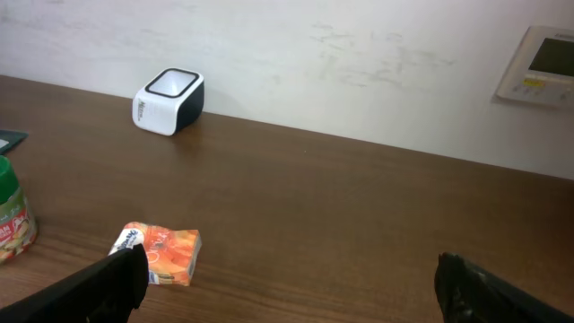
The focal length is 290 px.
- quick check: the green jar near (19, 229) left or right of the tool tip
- Left
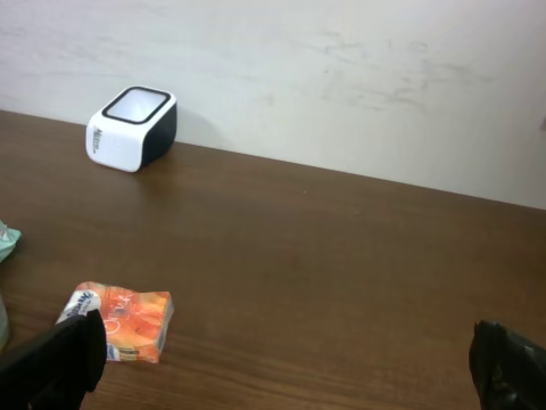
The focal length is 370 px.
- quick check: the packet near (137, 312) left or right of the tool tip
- Left
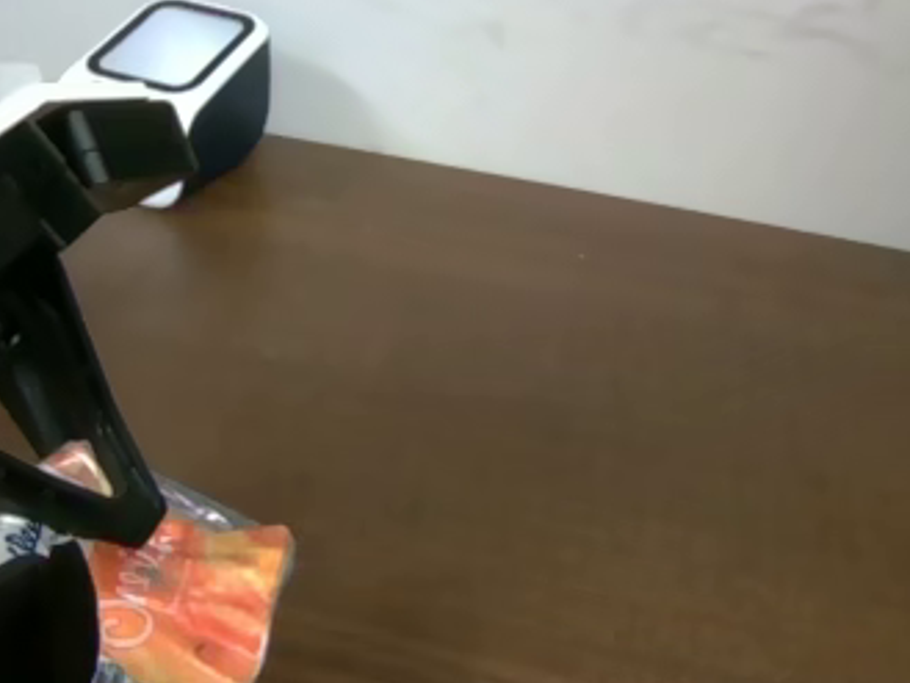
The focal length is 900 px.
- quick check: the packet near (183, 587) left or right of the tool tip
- Left
